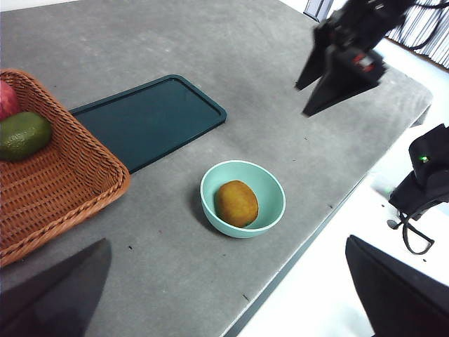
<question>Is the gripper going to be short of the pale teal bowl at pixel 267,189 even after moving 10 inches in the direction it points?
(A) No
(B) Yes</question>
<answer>B</answer>
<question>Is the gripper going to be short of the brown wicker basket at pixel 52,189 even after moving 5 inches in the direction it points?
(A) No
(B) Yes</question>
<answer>B</answer>
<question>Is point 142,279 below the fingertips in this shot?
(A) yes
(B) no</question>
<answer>A</answer>
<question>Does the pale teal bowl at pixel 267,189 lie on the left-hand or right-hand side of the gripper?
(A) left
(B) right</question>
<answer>B</answer>
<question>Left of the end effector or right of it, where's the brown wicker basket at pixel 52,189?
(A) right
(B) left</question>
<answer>B</answer>
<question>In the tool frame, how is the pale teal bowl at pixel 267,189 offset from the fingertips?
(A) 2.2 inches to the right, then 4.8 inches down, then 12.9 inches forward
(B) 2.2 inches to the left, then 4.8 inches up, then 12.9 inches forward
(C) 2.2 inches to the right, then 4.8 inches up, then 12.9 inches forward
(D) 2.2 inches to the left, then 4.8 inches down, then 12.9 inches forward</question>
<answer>A</answer>
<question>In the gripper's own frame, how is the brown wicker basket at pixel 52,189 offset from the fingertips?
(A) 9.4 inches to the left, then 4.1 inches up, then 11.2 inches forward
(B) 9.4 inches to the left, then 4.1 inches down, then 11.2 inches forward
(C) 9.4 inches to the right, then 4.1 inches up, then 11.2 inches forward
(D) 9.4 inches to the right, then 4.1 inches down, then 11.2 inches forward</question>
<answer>B</answer>
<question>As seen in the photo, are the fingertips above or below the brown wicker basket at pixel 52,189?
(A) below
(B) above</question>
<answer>A</answer>
